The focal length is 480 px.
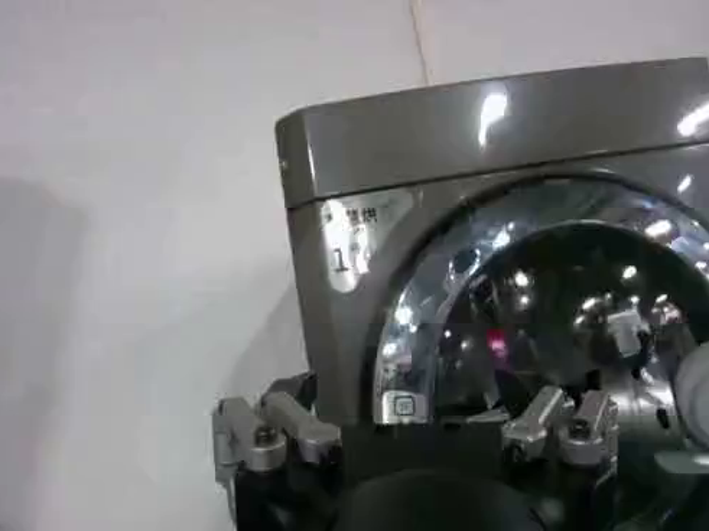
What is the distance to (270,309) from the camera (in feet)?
4.674

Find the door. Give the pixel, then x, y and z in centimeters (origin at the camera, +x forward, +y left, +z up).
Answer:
[562, 289], at (65.5, -29.5, -3.4)

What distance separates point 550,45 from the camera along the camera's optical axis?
1629mm

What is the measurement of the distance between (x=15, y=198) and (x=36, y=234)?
5.28 inches

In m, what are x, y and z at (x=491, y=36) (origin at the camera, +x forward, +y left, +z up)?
(1.631, -0.479, 0.796)

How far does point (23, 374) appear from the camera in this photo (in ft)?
4.538

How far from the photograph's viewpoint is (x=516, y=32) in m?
1.636

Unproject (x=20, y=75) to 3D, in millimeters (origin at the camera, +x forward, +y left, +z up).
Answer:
(1575, 1041, 595)

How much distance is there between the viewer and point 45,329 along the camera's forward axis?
1.409 m

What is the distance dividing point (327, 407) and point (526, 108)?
49.8 centimetres

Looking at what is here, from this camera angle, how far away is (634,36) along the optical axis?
5.399 feet

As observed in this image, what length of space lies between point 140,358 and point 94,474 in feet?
1.055

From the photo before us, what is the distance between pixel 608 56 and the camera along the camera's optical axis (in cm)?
162.5

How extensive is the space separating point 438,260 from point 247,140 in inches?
42.43

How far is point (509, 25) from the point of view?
164.3 centimetres

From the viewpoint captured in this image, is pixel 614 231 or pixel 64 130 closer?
pixel 614 231

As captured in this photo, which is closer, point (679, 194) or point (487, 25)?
point (679, 194)
